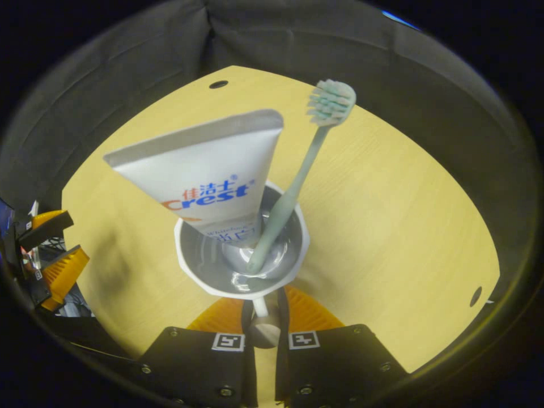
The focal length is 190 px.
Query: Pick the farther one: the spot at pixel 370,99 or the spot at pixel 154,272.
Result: spot at pixel 370,99
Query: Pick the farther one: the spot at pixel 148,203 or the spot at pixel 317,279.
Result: spot at pixel 148,203
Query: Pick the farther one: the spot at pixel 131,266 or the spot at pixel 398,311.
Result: spot at pixel 131,266
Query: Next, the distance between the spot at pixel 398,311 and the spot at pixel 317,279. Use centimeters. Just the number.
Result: 14.8
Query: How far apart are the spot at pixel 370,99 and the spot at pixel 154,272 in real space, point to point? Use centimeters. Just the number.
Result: 59.8
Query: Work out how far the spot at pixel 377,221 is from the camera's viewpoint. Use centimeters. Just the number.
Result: 22.6
